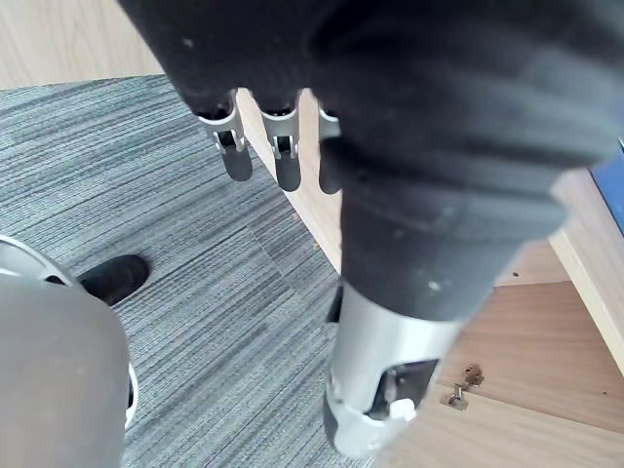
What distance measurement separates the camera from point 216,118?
12.9 centimetres

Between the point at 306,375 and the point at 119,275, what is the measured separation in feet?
1.327

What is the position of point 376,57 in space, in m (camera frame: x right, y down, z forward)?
(0.009, -0.029, 0.045)

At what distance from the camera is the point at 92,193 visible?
1.684ft

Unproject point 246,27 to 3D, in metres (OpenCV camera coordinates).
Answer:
(-0.014, -0.040, 0.055)

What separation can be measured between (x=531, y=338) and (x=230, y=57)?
2.320 ft

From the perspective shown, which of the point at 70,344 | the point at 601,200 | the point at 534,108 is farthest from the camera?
the point at 601,200

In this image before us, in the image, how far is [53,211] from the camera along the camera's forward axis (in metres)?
0.484

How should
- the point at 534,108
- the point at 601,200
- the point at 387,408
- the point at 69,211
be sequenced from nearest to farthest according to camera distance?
the point at 534,108 < the point at 387,408 < the point at 601,200 < the point at 69,211

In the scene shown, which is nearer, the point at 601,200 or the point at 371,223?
the point at 371,223

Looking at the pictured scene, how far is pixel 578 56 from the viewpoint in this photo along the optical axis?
39mm

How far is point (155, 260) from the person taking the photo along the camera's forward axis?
0.538 metres

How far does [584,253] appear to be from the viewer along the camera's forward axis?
309mm

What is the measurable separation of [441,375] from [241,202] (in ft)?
1.910

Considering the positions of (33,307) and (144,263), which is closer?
(33,307)

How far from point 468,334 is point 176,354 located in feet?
2.055

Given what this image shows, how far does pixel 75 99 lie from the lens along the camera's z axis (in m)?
0.527

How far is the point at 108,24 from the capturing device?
41.3 centimetres

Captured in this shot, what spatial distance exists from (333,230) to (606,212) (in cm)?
45.1

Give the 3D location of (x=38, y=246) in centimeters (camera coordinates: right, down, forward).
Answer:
(-44.9, 0.3, 46.8)

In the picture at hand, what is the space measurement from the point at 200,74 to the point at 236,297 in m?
0.560

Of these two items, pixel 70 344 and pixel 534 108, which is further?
pixel 70 344

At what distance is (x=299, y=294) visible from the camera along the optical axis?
656 millimetres
